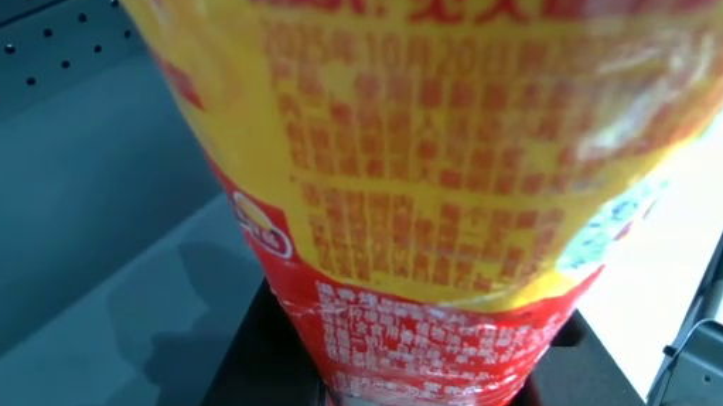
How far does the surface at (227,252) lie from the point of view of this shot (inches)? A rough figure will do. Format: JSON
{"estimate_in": 10}

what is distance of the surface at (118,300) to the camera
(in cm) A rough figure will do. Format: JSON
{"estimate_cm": 24}

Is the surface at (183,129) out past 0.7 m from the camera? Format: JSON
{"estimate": false}

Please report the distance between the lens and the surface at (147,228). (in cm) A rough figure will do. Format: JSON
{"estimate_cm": 27}

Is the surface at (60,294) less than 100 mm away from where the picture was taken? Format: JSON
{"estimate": false}

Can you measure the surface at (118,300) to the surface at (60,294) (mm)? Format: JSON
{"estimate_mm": 30}

